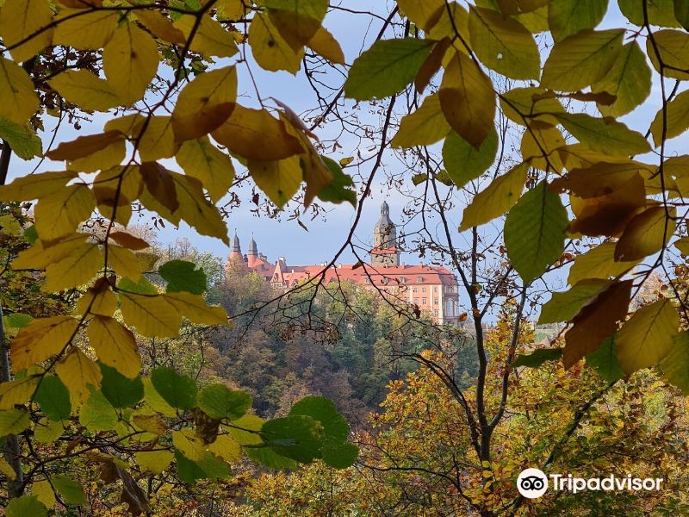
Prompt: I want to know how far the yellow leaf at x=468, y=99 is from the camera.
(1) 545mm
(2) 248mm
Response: (1)

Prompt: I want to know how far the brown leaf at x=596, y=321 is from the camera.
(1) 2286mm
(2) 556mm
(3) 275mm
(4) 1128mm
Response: (2)

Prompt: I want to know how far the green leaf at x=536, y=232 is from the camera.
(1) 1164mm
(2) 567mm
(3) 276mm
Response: (2)

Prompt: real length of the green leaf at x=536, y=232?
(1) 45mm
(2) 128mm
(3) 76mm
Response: (3)

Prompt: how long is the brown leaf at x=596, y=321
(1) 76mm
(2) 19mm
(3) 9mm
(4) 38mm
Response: (1)

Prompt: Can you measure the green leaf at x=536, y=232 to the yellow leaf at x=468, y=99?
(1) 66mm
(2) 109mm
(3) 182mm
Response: (2)

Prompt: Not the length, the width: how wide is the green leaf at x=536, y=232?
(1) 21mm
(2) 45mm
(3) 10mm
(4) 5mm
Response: (2)

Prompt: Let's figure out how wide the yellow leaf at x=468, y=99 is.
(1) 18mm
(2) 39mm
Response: (2)

